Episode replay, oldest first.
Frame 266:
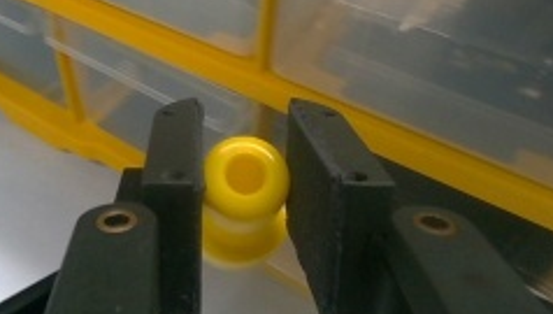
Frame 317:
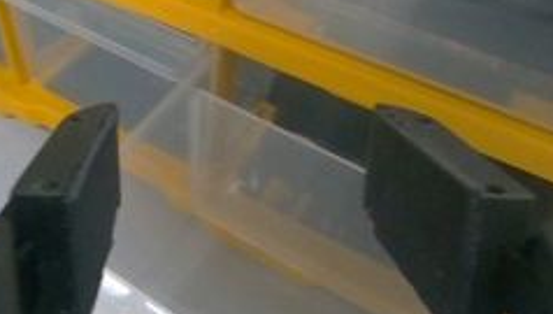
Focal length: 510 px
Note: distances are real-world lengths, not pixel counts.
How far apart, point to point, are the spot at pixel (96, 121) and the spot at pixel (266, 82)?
About 10 cm.
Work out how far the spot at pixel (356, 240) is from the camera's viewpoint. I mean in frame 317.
Maybe 19 cm.
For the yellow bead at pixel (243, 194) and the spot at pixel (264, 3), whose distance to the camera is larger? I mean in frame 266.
It's the spot at pixel (264, 3).
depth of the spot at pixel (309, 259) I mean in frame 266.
Roughly 9 cm.
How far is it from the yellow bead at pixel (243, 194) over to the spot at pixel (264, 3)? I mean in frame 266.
It comes to 10 cm.
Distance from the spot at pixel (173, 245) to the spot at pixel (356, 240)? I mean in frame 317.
Roughly 10 cm.
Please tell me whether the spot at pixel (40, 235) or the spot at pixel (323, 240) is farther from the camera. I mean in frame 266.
The spot at pixel (40, 235), by depth.
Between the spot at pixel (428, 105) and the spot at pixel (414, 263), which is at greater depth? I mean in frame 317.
The spot at pixel (428, 105) is the farther one.
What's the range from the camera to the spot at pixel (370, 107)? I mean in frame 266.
Maybe 18 cm.
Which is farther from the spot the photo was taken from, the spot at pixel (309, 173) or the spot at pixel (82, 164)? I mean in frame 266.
The spot at pixel (82, 164), by depth.
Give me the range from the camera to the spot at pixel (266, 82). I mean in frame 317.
Its depth is about 18 cm.
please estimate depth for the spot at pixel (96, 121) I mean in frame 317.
It's roughly 9 cm from the lens.
